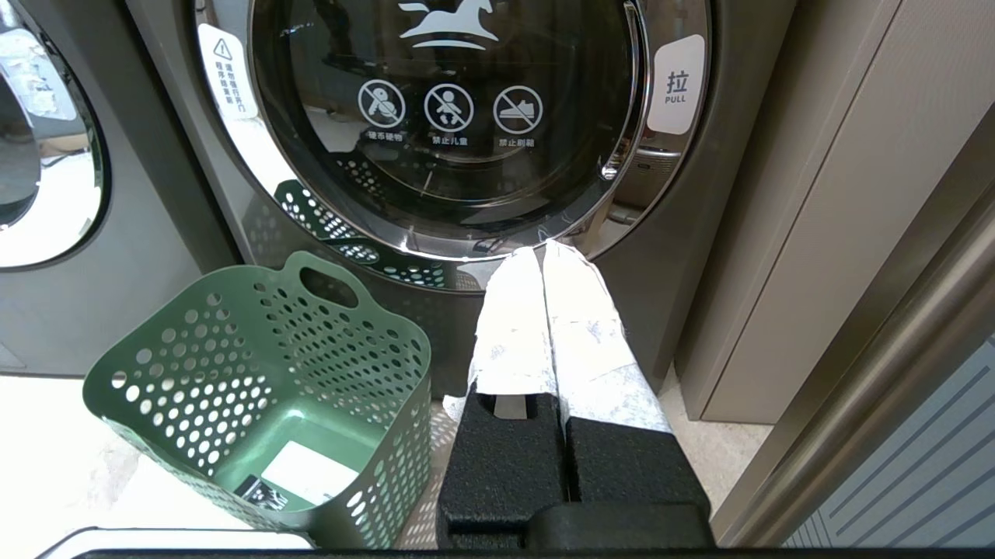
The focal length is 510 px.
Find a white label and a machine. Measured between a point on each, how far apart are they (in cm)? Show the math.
White label: pixel (679, 63), depth: about 49.2 cm
Machine: pixel (430, 133), depth: about 56.9 cm
Offset across the image: about 25.8 cm
Depth offset = 56.9 - 49.2 = 7.7 cm
Total distance = sqrt(offset across the image^2 + depth offset^2) = sqrt(25.8^2 + 7.7^2) = 26.9 cm
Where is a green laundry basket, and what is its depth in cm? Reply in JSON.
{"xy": [260, 387], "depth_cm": 86.1}
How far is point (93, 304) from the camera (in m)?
0.828
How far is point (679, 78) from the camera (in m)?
0.502
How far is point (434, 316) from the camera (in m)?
0.768
